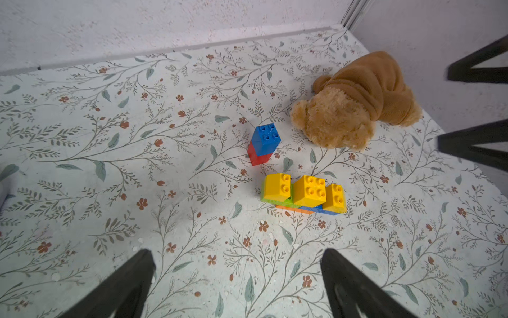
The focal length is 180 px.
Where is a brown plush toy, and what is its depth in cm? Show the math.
Location: (360, 96)
Edge pixels: (303, 132), (403, 81)
Size in pixels = √((403 − 303)² + (132 − 81)²) = 112 px
Real size ≈ 20.5 cm
Depth = focal length × real size / size in pixels = 180 × 20.5 / 112 = 32.9 cm
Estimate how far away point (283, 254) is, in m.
0.276
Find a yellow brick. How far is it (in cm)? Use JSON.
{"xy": [309, 188], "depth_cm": 24.4}
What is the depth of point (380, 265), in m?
0.288
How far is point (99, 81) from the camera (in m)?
0.364
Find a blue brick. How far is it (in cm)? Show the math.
Location: (265, 137)
Edge pixels: (261, 125), (270, 153)
Size in pixels = √((270 − 261)² + (153 − 125)²) = 29 px
Real size ≈ 4.5 cm
Depth = focal length × real size / size in pixels = 180 × 4.5 / 29 = 27.9 cm
